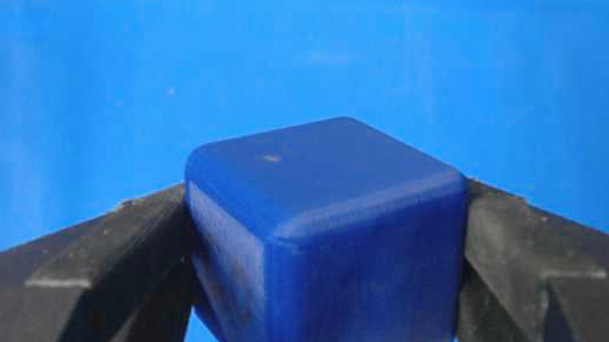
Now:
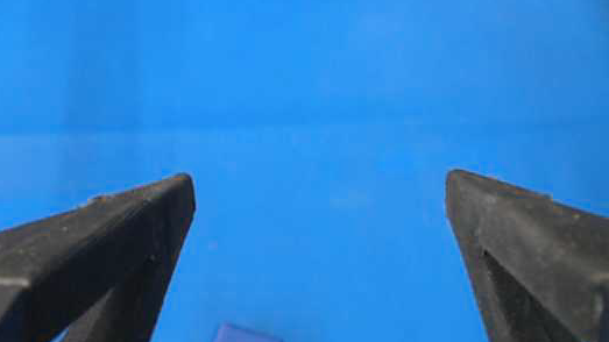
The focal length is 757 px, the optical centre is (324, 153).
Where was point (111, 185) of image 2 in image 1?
[63, 0]
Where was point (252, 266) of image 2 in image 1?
[217, 112]
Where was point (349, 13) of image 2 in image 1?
out of view
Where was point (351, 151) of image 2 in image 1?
out of view
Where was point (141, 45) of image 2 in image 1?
out of view
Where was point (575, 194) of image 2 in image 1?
[563, 77]
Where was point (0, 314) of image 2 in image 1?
on the gripper
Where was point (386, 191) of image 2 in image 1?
[368, 47]
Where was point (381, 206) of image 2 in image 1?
[362, 63]
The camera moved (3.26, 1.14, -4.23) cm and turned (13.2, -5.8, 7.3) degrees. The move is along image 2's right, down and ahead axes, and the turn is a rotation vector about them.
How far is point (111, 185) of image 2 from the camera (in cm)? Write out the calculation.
Same point in image 1: (63, 0)
Lens distortion: small
Corrected for the turn = (63, 0) rotated by (-13.2, 5.8, -7.3) degrees = (144, 206)
Parallax in x = 144 - 111 = 33 px
Pixels from centre = 144 - 324 = -180 px
Depth = (focal length * move right - pixels from centre * move ahead) / parallax = (757 * 3.26 - (-180) * (-4.23)) / 33 = (2467.82 - 761.4) / 33 = 1706.42 / 33 = 51.7 cm
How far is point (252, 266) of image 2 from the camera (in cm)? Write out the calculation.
Same point in image 1: (217, 112)
Lens distortion: small
Corrected for the turn = (217, 112) rotated by (-13.2, 5.8, -7.3) degrees = (300, 296)
Parallax in x = 300 - 252 = 48 px
Pixels from centre = 300 - 324 = -24 px
Depth = (focal length * move right - pixels from centre * move ahead) / parallax = (757 * 3.26 - (-24) * (-4.23)) / 48 = (2467.82 - 101.52) / 48 = 2366.3 / 48 = 49.3 cm
